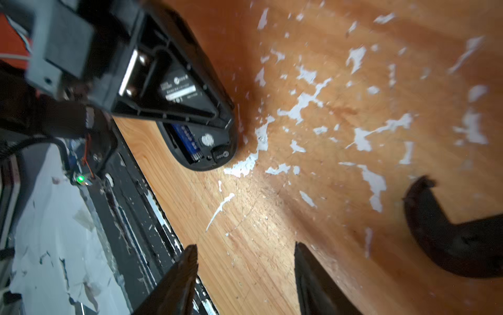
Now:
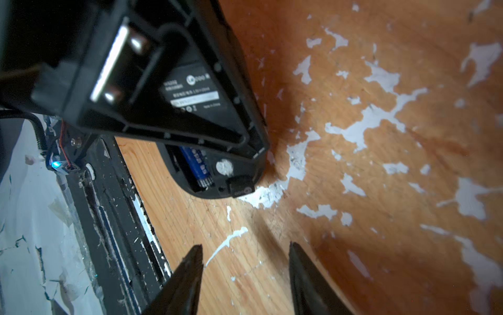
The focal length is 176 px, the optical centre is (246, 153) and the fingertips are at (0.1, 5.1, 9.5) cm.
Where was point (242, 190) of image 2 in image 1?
[222, 154]
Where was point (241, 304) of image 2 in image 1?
[234, 252]
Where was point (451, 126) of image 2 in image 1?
[346, 98]
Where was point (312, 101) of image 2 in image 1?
[267, 97]
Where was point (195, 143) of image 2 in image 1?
[183, 120]
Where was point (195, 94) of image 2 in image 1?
[180, 90]
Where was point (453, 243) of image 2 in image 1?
[357, 169]
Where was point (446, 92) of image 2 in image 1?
[341, 78]
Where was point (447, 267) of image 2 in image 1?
[355, 185]
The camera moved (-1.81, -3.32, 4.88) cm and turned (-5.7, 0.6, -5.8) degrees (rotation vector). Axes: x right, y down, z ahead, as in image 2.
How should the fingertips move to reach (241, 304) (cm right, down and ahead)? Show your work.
Match in image 1: (234, 252)
Lens distortion: small
Corrected for the turn = (234, 252) rotated by (5.7, -0.6, 5.8) degrees = (224, 229)
Parallax in y = 229 - 304 = -75 px
Pixels from centre = 229 - 153 = 76 px
Depth = (focal length * move down - pixels from centre * move ahead) / parallax = (176 * (-3.32) - 76 * 4.88) / (-75) = (-584.32 - 370.88) / (-75) = -955.2 / (-75) = 12.7 cm
Right of the camera ~ -0.3 cm
Down from the camera ~ 10.1 cm
Offset = (right, down, depth) - fingertips = (-0.3, 10.1, 12.7) - (0.1, 5.1, 9.5) = (-0.4, 5.0, 3.2) cm
Is that point where the fingertips would close? no
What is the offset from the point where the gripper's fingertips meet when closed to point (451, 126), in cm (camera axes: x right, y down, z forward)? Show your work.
Match in image 1: (346, 98)
Lens distortion: small
Corrected for the turn = (346, 98) rotated by (5.7, -0.6, 5.8) degrees = (353, 89)
Parallax in x = 353 - 451 = -98 px
Pixels from centre = 353 - 246 = 107 px
Depth = (focal length * move right - pixels from centre * move ahead) / parallax = (176 * (-1.81) - 107 * 4.88) / (-98) = (-318.56 - 522.16) / (-98) = -840.72 / (-98) = 8.6 cm
Right of the camera = (x - centre x) * depth / focal length = (451 - 246) * 8.6 / 176 = 10.0 cm
Down from the camera = (y - centre y) * depth / focal length = (126 - 153) * 8.6 / 176 = -1.3 cm
Offset = (right, down, depth) - fingertips = (10.0, -1.3, 8.6) - (0.1, 5.1, 9.5) = (9.9, -6.4, -0.9) cm
Is that point where the fingertips would close? no
